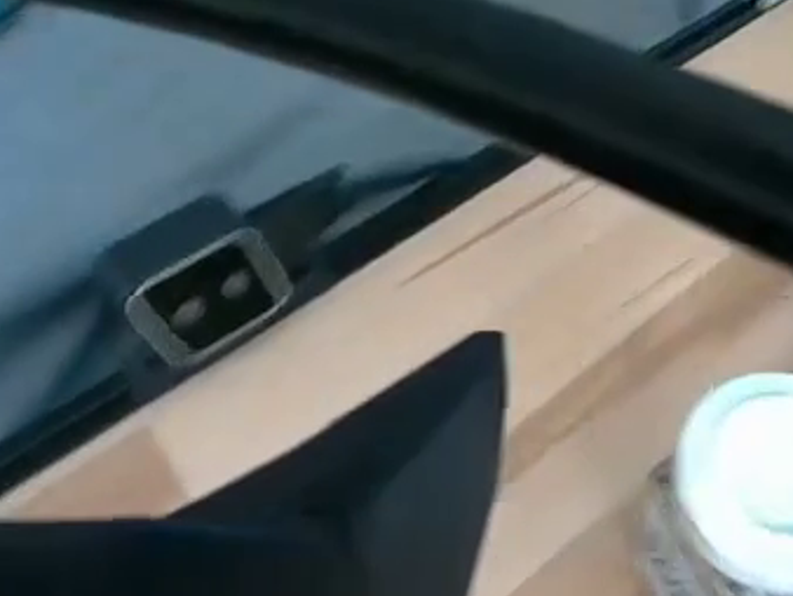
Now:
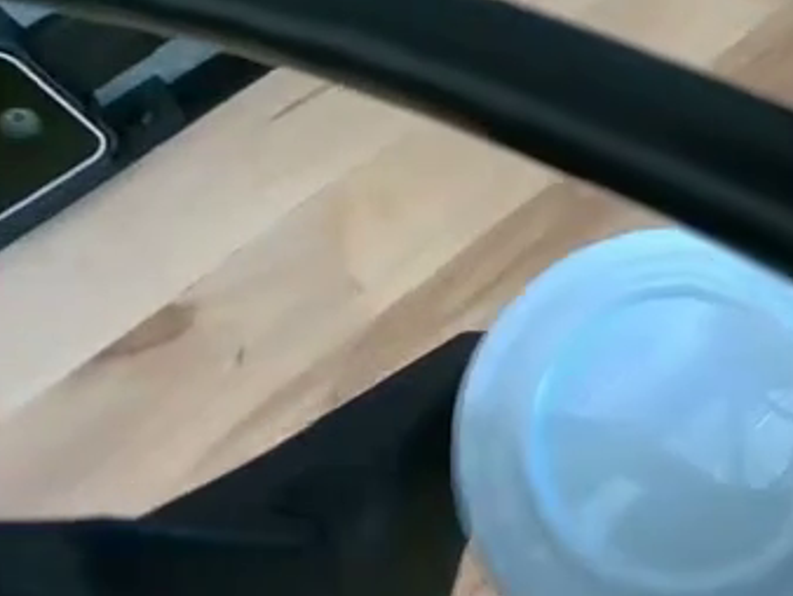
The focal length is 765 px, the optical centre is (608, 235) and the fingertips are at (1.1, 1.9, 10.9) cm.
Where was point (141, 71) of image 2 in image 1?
[318, 241]
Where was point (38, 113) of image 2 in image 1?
[252, 275]
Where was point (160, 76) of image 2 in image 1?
[322, 244]
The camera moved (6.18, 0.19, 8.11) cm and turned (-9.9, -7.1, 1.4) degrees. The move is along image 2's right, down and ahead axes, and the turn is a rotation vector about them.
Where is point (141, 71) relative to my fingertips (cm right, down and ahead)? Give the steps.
In image 1: (318, 241)
Lens distortion: small
Corrected for the turn = (318, 241) rotated by (9.9, 7.1, -1.4) degrees = (418, 116)
Shift in x = 418 - 141 = 277 px
Pixels from centre = 418 - 608 = -190 px
Depth = (focal length * move right - pixels from centre * move ahead) / shift = (765 * 6.18 - (-190) * 8.11) / 277 = (4727.7 - (-1540.9)) / 277 = 6268.6 / 277 = 22.6 cm
Right of the camera: about -14.0 cm
Down from the camera: about -4.9 cm
Offset = (right, down, depth) - fingertips = (-14.0, -4.9, 22.6) - (1.1, 1.9, 10.9) = (-15.1, -6.8, 11.7) cm
If I closed now, would that point be between the fingertips? no
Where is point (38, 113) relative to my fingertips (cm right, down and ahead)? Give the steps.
In image 1: (252, 275)
Lens distortion: small
Corrected for the turn = (252, 275) rotated by (9.9, 7.1, -1.4) degrees = (360, 151)
Shift in x = 360 - 38 = 322 px
Pixels from centre = 360 - 608 = -248 px
Depth = (focal length * move right - pixels from centre * move ahead) / shift = (765 * 6.18 - (-248) * 8.11) / 322 = (4727.7 - (-2011.28)) / 322 = 6738.98 / 322 = 20.9 cm
Right of the camera: about -15.8 cm
Down from the camera: about -3.4 cm
Offset = (right, down, depth) - fingertips = (-15.8, -3.4, 20.9) - (1.1, 1.9, 10.9) = (-16.9, -5.3, 10.0) cm
If I closed now, would that point be between the fingertips? no
